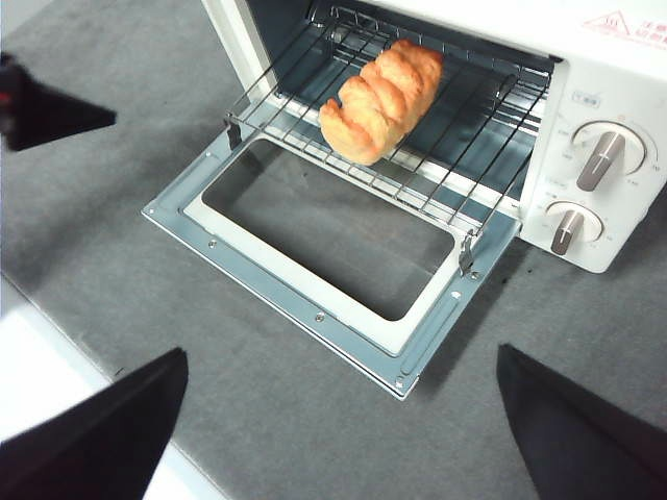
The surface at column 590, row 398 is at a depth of 3.6 in.
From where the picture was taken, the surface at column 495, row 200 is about 14.3 in away.
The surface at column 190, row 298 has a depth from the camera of 17.1 in.
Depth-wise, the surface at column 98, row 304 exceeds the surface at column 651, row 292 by 3.3 in.
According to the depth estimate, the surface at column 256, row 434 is 14.3 in from the camera.
